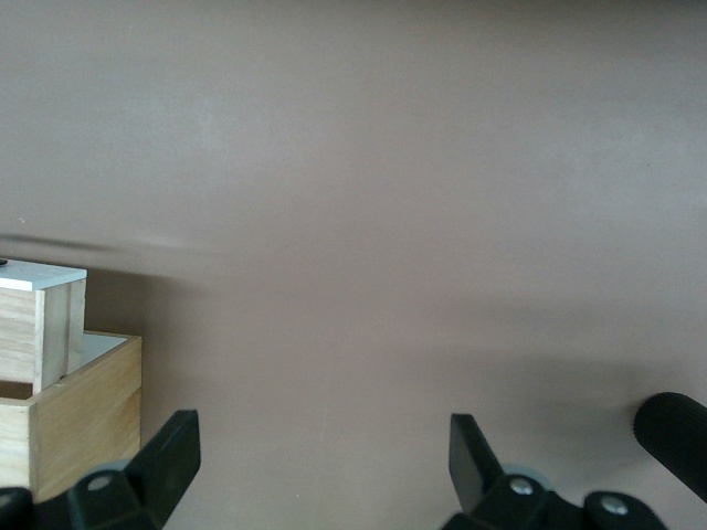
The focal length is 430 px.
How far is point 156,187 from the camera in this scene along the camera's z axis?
1.827 ft

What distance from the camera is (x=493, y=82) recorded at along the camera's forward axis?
20.89 inches

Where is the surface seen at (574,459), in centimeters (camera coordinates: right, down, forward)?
(31.5, 27.8, 61.0)

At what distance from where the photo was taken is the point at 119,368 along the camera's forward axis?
0.546m

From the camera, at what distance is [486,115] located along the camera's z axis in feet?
1.762

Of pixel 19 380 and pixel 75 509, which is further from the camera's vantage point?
pixel 19 380

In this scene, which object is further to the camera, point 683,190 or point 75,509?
point 683,190

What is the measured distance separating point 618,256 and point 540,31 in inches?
11.98

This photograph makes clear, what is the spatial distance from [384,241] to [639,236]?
0.335m

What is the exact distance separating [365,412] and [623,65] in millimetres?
561

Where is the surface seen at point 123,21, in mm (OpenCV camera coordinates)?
(-290, -305, 526)

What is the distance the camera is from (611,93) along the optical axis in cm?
53.1

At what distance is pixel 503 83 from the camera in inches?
20.90

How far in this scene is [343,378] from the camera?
0.595 metres

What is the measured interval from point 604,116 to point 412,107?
0.243m

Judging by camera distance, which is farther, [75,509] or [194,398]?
[194,398]

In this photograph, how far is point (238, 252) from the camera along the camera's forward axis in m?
0.569
